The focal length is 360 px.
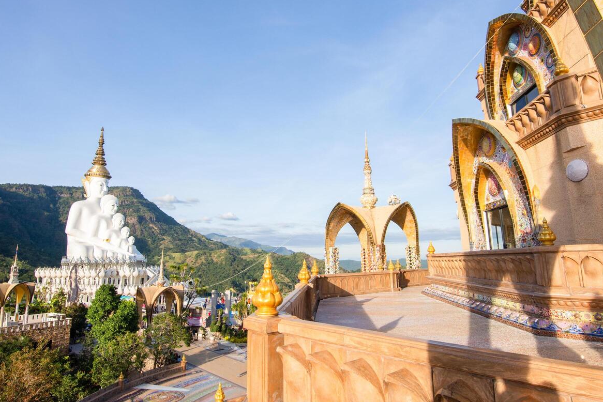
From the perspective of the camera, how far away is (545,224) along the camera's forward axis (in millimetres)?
6998

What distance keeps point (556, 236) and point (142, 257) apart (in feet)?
152

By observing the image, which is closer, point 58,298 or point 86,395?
point 86,395

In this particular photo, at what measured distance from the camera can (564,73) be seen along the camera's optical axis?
8.81m

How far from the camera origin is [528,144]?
9883 millimetres

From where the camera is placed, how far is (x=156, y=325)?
85.5 ft

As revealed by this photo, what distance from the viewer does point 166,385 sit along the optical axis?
22.2 meters

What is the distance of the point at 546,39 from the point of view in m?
10.1

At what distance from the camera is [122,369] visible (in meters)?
22.3

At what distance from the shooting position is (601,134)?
8.00 meters

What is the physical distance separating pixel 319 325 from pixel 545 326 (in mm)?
4613

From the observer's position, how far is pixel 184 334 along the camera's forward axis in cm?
2806

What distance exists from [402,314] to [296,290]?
2888 mm

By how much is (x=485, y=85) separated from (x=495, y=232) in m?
5.53

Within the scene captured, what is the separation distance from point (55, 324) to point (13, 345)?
547 cm

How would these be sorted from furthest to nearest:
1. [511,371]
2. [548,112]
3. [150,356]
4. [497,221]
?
[150,356] → [497,221] → [548,112] → [511,371]

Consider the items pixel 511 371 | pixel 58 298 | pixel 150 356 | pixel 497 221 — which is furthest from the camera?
pixel 58 298

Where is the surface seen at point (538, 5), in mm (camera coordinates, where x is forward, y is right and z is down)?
(10841, 7232, -5972)

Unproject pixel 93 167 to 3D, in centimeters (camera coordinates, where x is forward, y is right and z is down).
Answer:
(4707, -2717, -447)

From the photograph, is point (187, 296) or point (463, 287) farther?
point (187, 296)

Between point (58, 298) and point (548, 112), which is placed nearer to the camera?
point (548, 112)

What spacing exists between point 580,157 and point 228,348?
29917mm

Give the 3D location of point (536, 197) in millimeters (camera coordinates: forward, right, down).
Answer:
(9631, 6297, -97)
